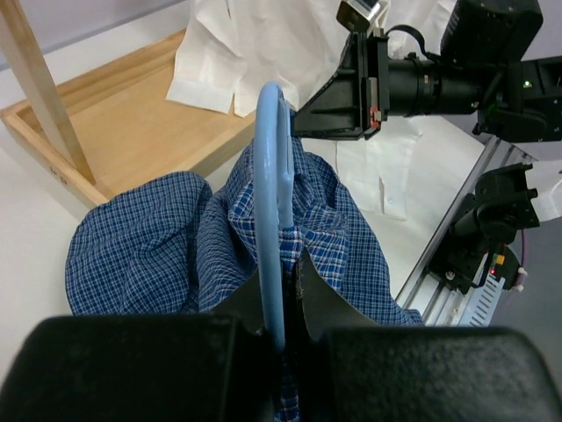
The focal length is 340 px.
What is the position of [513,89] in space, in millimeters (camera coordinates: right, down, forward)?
(213, -114, 318)

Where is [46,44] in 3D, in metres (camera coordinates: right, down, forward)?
(-0.429, -0.300, 0.609)

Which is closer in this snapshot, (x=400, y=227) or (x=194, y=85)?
(x=400, y=227)

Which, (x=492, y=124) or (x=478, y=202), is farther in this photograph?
(x=478, y=202)

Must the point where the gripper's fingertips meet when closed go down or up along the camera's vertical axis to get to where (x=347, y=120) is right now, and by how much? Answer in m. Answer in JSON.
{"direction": "up", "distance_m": 0.110}

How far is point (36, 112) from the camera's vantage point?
14.96 inches

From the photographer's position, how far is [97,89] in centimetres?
53.9

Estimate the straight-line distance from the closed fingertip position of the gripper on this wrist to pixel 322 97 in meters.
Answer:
0.24

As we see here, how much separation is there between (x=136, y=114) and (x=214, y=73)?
0.547ft

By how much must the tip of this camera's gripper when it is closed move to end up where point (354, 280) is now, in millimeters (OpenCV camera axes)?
(80, 61, 252)

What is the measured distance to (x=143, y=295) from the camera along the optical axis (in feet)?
1.18

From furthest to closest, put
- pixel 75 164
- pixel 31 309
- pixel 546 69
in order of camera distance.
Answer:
pixel 75 164, pixel 31 309, pixel 546 69

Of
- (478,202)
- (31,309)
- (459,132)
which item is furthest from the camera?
(459,132)

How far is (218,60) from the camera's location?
63.9 centimetres

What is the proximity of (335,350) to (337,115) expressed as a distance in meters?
0.34

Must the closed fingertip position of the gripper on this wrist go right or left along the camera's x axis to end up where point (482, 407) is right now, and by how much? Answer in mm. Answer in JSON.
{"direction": "right", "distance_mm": 16}

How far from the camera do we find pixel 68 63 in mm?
590

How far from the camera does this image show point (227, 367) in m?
0.04

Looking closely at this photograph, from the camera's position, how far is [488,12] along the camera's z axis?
0.896 ft

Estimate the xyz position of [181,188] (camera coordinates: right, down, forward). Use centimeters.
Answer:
(-13.4, -2.9, 44.0)

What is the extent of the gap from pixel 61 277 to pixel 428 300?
490 mm

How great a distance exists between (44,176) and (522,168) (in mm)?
647

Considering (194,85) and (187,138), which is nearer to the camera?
(187,138)

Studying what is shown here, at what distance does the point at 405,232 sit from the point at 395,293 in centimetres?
10.7

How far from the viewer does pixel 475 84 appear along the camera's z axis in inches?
13.28

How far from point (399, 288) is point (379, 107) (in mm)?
282

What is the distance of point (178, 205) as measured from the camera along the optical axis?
42.0 cm
